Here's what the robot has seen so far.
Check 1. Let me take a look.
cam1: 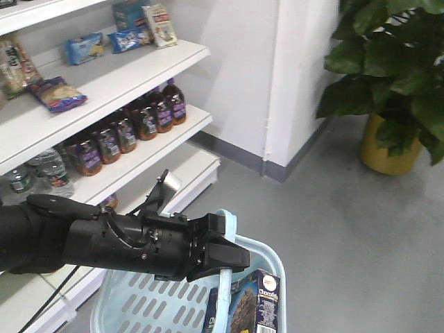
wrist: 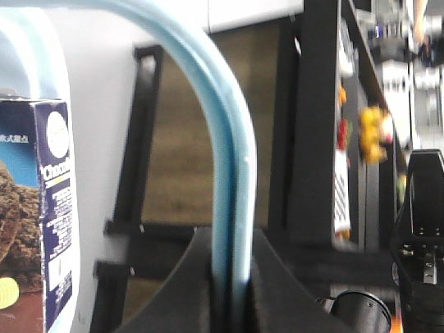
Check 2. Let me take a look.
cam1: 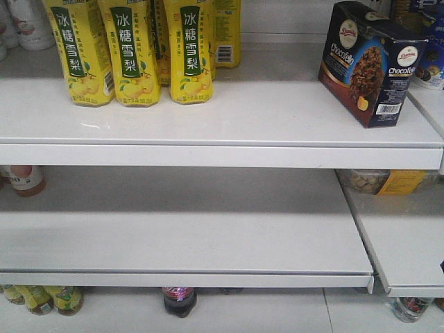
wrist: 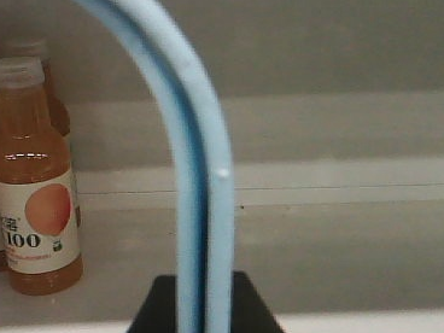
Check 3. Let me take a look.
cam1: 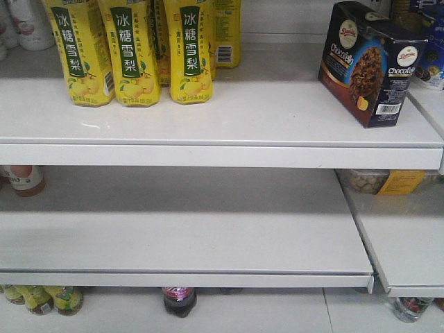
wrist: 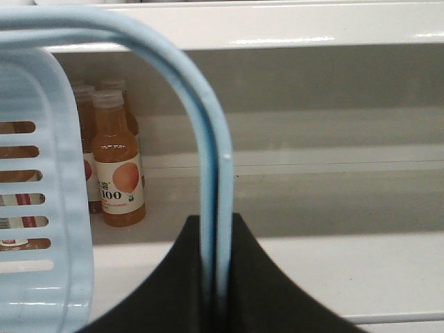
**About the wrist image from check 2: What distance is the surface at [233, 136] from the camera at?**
63.8 centimeters

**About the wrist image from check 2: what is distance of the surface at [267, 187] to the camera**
66.5 centimeters

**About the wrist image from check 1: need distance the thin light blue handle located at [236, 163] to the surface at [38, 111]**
15.9 centimeters

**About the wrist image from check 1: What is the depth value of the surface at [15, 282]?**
23.4 centimeters

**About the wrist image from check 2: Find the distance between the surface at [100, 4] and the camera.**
8.9 centimeters

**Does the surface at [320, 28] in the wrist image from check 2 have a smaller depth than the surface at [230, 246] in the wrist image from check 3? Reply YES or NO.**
NO

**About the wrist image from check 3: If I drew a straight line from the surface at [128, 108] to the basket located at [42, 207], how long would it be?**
29.9 centimeters

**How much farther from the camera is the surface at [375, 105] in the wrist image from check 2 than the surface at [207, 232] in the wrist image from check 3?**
52.8 centimeters

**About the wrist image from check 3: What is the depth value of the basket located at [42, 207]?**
21.8 centimeters

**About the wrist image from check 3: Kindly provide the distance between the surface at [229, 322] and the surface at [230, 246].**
1.9 centimeters

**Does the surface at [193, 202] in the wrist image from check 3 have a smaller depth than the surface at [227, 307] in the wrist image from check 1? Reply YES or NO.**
NO

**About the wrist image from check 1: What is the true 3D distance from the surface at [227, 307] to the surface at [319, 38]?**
118.5 centimeters

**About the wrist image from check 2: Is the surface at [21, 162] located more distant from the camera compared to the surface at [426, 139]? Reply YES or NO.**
NO

